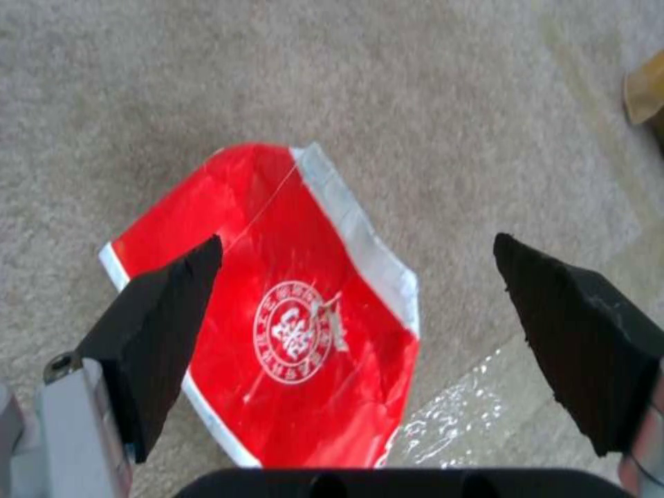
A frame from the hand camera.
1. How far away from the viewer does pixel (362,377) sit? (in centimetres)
Somewhere near 18 centimetres.
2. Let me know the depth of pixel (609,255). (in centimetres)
Pixel (609,255) sits about 33 centimetres away.
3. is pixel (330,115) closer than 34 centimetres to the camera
Yes
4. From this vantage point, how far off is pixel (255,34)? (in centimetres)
Roughly 25 centimetres.
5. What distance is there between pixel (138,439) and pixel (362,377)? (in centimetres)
12 centimetres or so.
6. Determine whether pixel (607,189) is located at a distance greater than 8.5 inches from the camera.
Yes
